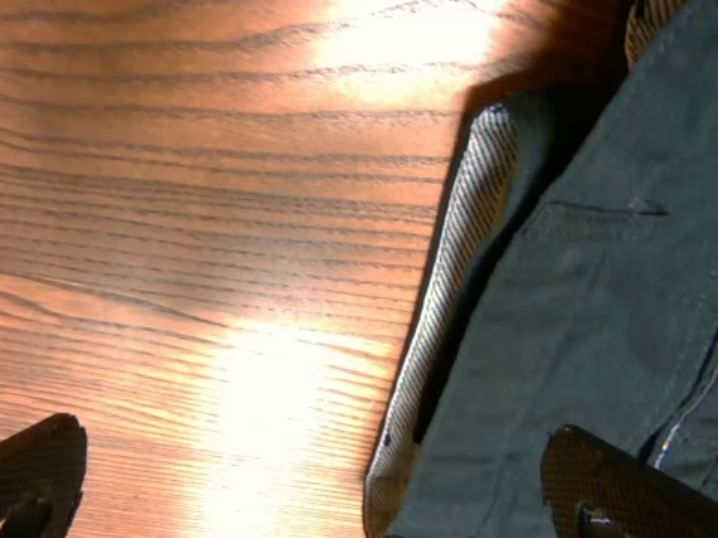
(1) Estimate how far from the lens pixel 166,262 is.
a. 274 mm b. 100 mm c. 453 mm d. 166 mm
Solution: d
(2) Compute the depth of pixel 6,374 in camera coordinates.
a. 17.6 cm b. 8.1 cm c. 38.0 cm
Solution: a
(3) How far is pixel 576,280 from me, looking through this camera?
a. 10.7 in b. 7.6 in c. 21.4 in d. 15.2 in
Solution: b
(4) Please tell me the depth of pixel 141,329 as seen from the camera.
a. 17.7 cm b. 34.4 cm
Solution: a
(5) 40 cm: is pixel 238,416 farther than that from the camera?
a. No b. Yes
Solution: a
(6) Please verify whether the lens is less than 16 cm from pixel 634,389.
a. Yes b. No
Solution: b
